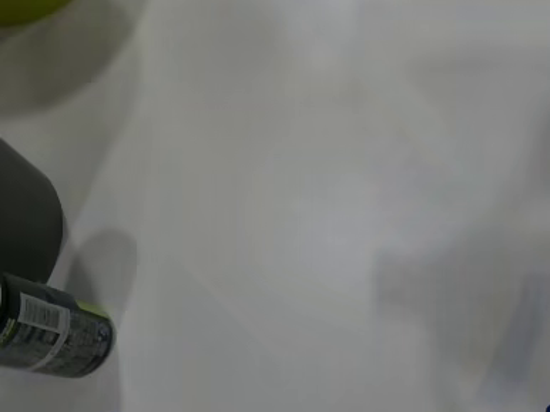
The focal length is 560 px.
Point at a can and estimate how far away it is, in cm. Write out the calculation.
Location: (34, 327)
Endpoints: (46, 372), (60, 290)
Apparent size = √((60 - 46)² + (372 - 290)²) = 83 px
Real size ≈ 5.0 cm
Distance = focal length × real size / apparent size = 560 × 5.0 / 83 = 33.7 cm
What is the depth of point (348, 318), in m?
0.35
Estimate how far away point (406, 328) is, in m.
0.34
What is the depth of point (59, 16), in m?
0.48
